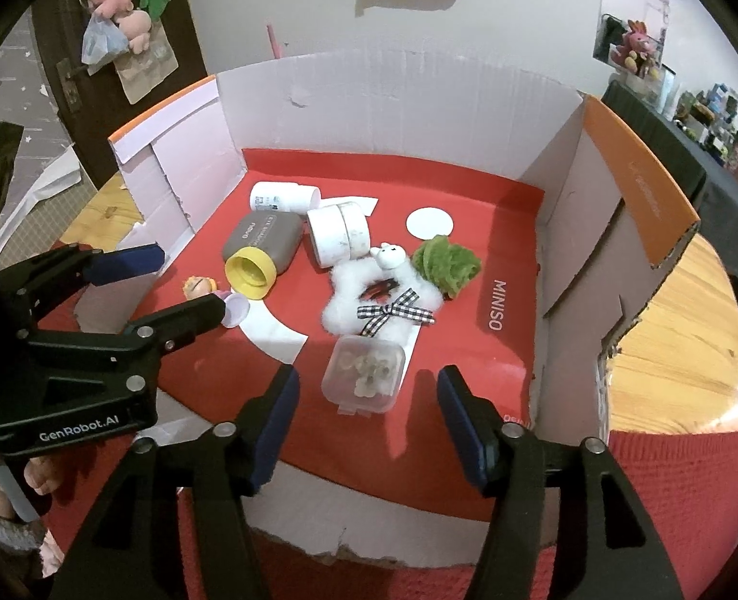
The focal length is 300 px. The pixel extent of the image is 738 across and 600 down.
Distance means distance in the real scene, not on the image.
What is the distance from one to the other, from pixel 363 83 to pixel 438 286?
0.474 feet

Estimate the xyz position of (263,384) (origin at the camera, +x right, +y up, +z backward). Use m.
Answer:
(-0.054, -0.043, -0.141)

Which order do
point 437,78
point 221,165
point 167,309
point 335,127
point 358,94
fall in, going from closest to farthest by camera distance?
point 167,309 < point 437,78 < point 358,94 < point 335,127 < point 221,165

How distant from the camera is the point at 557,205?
16.9 cm

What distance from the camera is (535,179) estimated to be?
169 millimetres

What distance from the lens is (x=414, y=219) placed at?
0.201 meters

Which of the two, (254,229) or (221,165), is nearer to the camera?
(254,229)

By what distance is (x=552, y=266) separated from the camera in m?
0.160

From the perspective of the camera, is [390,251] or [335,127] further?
[335,127]

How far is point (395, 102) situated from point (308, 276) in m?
0.131

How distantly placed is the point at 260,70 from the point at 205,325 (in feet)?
0.625

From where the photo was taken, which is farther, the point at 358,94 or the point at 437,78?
the point at 358,94

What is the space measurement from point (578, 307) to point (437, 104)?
0.147 meters

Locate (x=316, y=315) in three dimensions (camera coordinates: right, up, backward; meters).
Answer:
(-0.029, -0.009, -0.164)

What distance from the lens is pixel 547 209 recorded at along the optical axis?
179mm

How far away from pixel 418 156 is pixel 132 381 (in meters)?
0.212

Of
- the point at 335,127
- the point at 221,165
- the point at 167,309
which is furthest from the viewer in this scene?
the point at 221,165

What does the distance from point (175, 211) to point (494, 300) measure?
0.239 meters

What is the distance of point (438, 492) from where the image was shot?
0.339 feet

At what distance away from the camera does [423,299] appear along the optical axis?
0.150 m

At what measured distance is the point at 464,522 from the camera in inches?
3.63

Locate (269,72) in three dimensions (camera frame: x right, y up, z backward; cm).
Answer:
(-7.5, 17.1, -16.6)

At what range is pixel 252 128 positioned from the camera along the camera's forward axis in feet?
0.692
